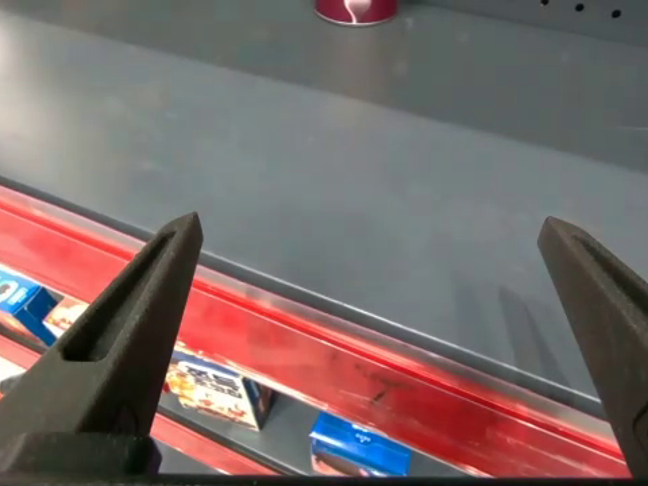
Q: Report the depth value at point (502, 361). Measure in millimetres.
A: 145
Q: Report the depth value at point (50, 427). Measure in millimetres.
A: 65
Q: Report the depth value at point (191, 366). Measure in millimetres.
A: 413
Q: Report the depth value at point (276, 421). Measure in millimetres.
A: 500
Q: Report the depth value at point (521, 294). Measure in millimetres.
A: 161
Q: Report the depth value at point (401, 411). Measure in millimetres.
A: 162
